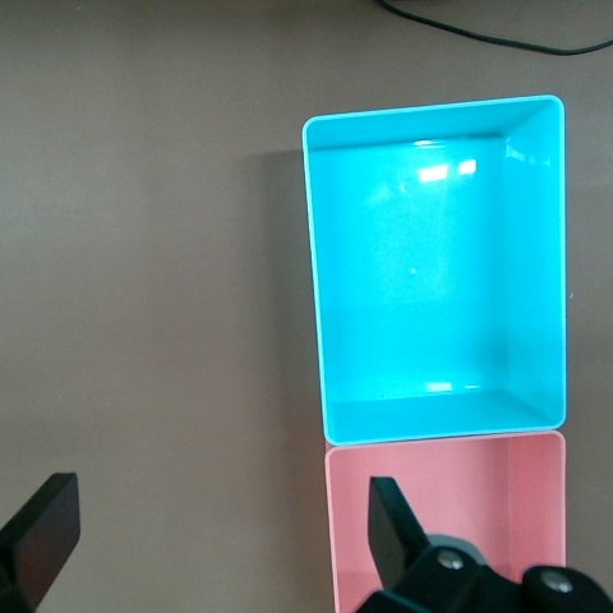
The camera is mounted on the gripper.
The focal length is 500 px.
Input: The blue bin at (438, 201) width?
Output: Close to 25 centimeters.
